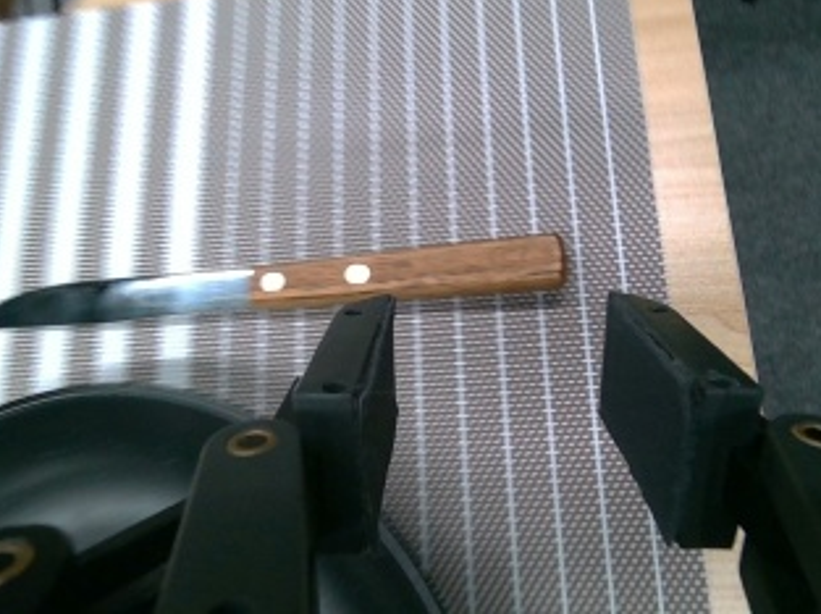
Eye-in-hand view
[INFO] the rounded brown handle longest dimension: 0.095 meters
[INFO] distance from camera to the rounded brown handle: 0.165 meters
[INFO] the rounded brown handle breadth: 0.014 meters
